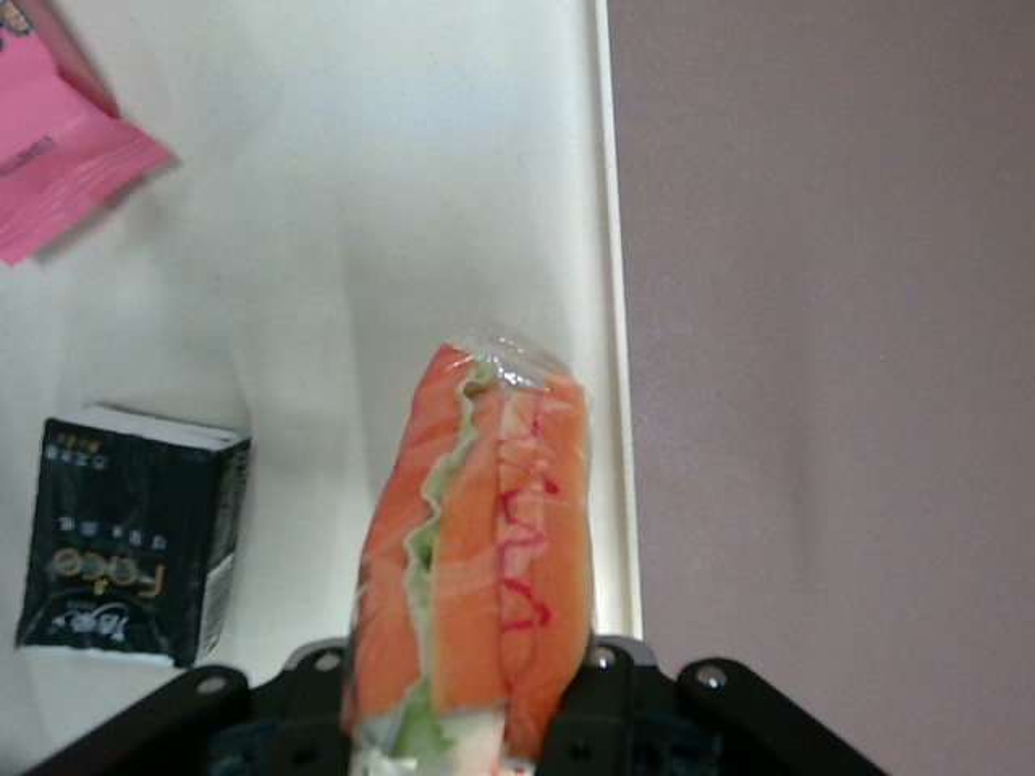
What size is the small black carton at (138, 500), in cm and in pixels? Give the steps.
True size ≈ 7.1 cm
Edges: (118, 652), (149, 418)
Size in pixels = √((149 - 118)² + (652 - 418)²) = 236 px
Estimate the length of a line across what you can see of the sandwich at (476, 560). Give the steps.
True size ≈ 4.3 cm
Edges: (365, 547), (591, 575)
Size in pixels = √((591 - 365)² + (575 - 547)²) = 228 px
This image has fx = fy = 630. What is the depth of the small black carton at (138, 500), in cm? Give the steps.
Depth = focal length × true size / size in pixels = 630 × 7.1 / 236 = 19.0 cm
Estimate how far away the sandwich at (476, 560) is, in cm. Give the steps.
Depth = focal length × true size / size in pixels = 630 × 4.3 / 228 = 11.9 cm
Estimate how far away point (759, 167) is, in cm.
19.8
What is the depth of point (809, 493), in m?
0.212
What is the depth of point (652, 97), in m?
0.195
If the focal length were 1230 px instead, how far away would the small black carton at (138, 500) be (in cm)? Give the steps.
Depth = focal length × true size / size in pixels = 1230 × 7.1 / 236 = 37.0 cm
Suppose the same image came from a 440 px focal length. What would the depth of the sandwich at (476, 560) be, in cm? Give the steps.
Depth = focal length × true size / size in pixels = 440 × 4.3 / 228 = 8.3 cm
